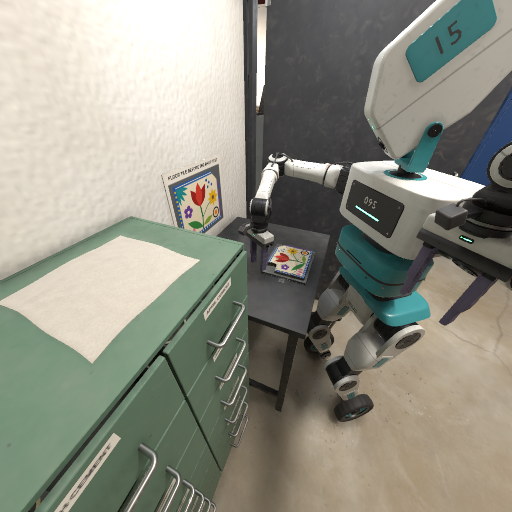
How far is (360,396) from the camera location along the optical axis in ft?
3.54

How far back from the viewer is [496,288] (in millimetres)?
2008

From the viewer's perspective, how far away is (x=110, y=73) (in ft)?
1.72

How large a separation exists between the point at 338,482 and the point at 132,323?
1275mm

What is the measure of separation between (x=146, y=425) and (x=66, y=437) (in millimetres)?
109

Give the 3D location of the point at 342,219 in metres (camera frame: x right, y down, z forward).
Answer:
(0.565, -0.239, 1.368)

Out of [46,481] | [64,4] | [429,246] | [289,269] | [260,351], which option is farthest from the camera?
[260,351]

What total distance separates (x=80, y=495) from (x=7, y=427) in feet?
0.37

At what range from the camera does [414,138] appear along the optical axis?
19.00 inches

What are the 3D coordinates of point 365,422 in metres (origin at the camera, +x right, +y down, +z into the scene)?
(0.606, 0.921, 1.158)

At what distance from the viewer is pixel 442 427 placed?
1144 mm

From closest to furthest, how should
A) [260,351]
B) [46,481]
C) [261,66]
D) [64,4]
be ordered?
[46,481]
[64,4]
[260,351]
[261,66]

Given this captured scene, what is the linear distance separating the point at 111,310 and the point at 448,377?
1.92 metres

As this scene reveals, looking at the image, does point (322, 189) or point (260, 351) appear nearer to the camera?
point (322, 189)

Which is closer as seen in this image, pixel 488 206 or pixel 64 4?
pixel 488 206

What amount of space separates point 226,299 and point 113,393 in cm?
26.2

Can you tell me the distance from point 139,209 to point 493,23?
90.3 cm

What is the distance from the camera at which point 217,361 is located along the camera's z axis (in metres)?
0.54

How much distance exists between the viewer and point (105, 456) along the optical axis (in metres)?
0.25

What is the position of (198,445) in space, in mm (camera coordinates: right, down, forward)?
(-152, 500, 552)

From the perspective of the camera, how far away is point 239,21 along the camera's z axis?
94.6cm

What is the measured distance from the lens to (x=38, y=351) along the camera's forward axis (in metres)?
0.31

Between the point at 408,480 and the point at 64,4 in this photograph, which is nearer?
the point at 64,4
